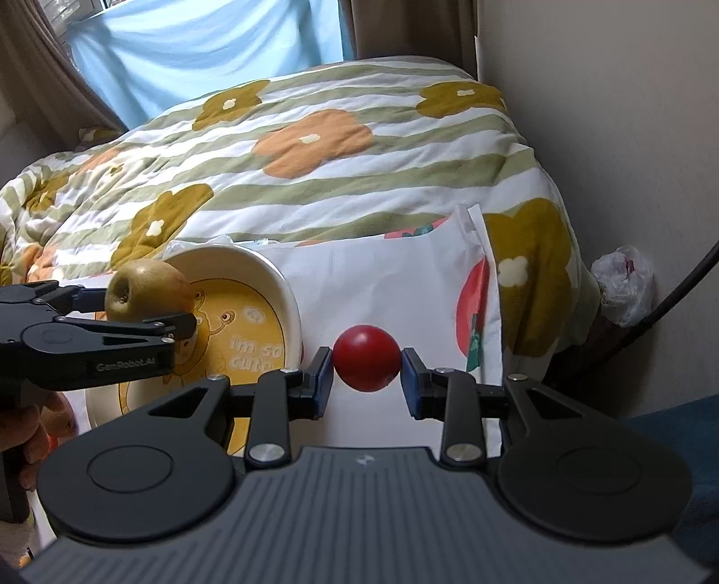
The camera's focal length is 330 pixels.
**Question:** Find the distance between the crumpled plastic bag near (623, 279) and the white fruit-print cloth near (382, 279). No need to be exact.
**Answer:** 534 mm

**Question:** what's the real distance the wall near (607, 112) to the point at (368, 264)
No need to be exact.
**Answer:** 630 mm

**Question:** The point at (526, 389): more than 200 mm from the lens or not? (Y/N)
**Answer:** N

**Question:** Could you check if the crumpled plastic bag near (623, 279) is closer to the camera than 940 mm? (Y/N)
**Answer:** Y

